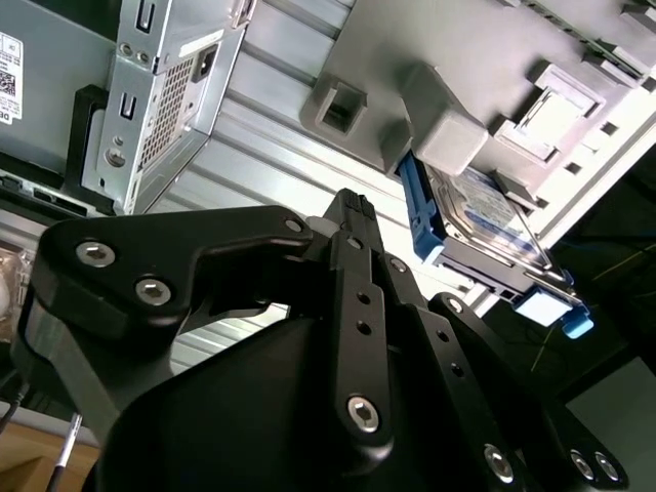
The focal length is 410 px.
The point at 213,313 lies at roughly 10 cm from the camera.
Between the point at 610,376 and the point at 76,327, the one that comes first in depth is the point at 76,327.
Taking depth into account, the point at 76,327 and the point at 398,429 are 6 cm apart.
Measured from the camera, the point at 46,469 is 90 cm away.
